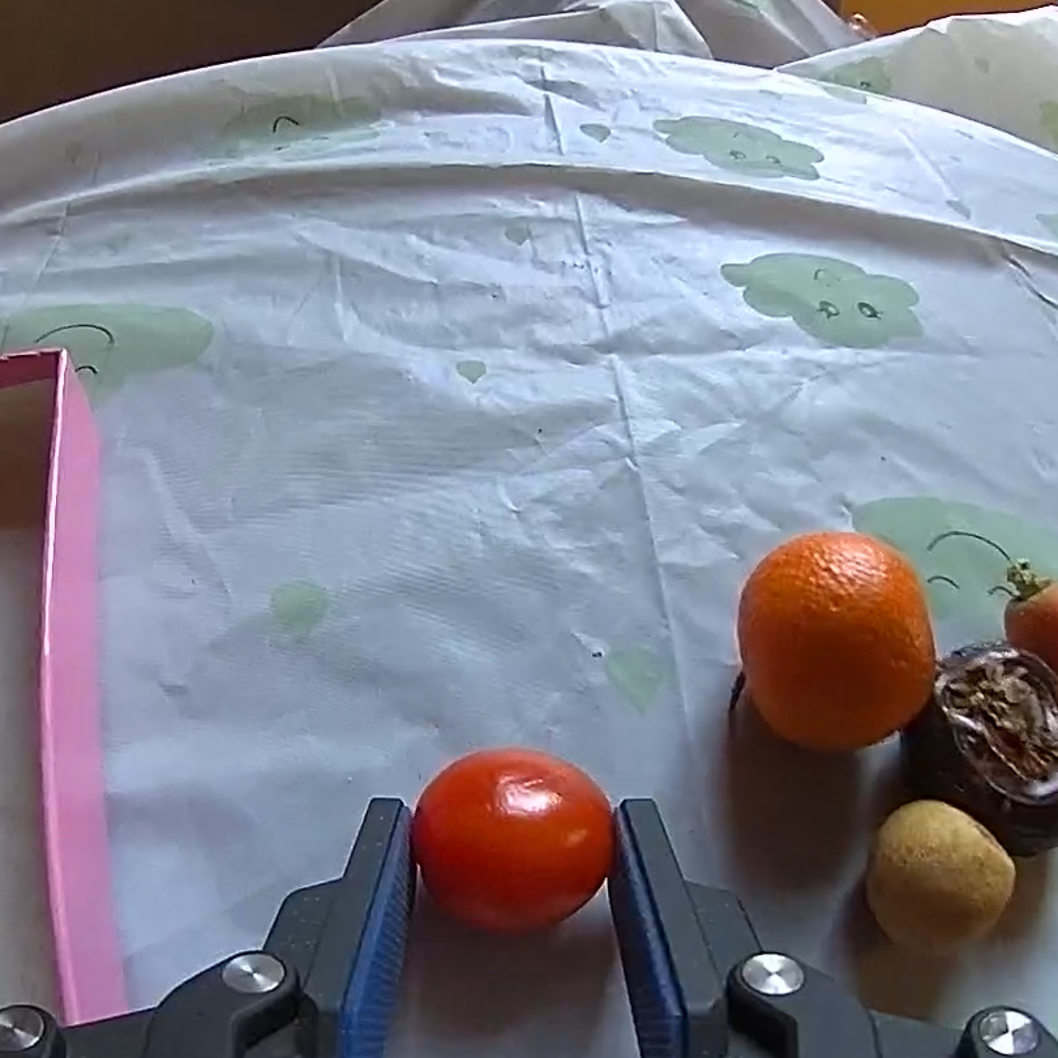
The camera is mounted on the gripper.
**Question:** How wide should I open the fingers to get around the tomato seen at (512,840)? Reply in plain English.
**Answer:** Somewhere near 2.8 cm.

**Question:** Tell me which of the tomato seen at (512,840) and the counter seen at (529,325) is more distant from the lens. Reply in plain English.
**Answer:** The counter.

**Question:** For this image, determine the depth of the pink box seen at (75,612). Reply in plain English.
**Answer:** Around 12.7 cm.

